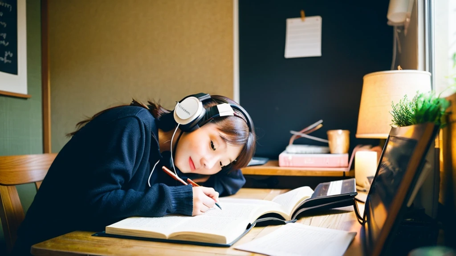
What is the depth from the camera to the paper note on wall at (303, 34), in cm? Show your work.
Edges: (306, 17), (306, 57)
Real size across the view ≈ 25.0 cm
Apparent size = 57 − 17 = 40 px
Focal length ≈ 330 px
Distance from the camera = focal length × real size ÷ apparent size = 330 × 25.0 ÷ 40 = 206.2 cm
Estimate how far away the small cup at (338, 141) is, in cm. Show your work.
Edges: (338, 129), (338, 154)
Real size across the view ≈ 12.9 cm
Apparent size = 154 − 129 = 25 px
Distance from the camera = focal length × real size ÷ apparent size = 330 × 12.9 ÷ 25 = 170.3 cm
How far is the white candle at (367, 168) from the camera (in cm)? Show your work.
Edges: (368, 150), (367, 190)
Real size across the view ≈ 17.1 cm
Apparent size = √((368 − 367)² + (190 − 150)²) = 40 px
Distance from the camera = focal length × real size ÷ apparent size = 330 × 17.1 ÷ 40 = 141.1 cm
